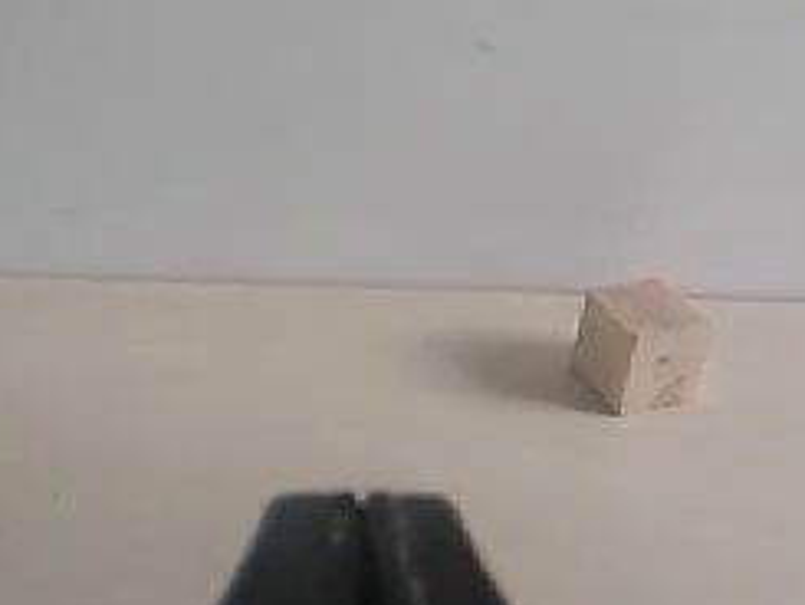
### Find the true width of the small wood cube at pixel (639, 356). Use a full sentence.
The true width of the small wood cube at pixel (639, 356) is 5.5 centimeters.

